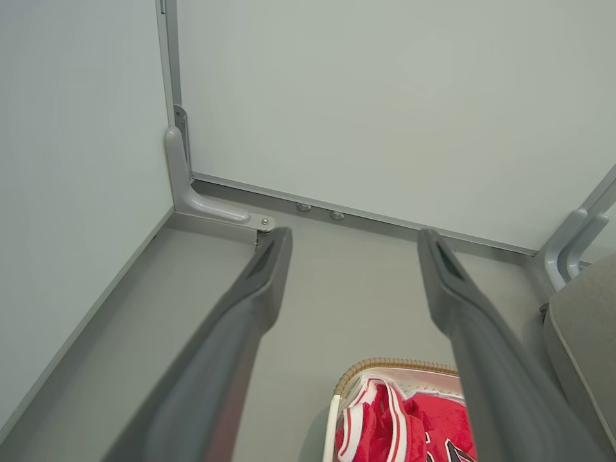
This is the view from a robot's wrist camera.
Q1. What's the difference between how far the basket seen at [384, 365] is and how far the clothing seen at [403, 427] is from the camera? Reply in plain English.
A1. In this image, the basket seen at [384, 365] is behind the clothing seen at [403, 427] by roughly 9.1 centimetres.

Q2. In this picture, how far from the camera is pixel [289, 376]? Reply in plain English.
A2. Judging by eye, pixel [289, 376] is 56.5 centimetres from the camera.

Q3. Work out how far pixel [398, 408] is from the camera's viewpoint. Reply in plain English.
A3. In this image, the depth of pixel [398, 408] is roughly 38.2 centimetres.

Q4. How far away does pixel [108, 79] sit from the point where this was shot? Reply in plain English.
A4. The picture puts pixel [108, 79] at a depth of 45.5 centimetres.

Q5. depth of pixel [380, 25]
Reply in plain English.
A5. From where the picture was taken, pixel [380, 25] is about 57.6 centimetres away.

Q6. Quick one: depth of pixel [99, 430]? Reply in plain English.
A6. In this image, the depth of pixel [99, 430] is roughly 46.9 centimetres.

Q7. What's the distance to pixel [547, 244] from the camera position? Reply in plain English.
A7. Relative to the camera, pixel [547, 244] sits at a depth of 78.7 centimetres.

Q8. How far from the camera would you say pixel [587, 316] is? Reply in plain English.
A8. Pixel [587, 316] lies at roughly 49.9 centimetres from the camera.

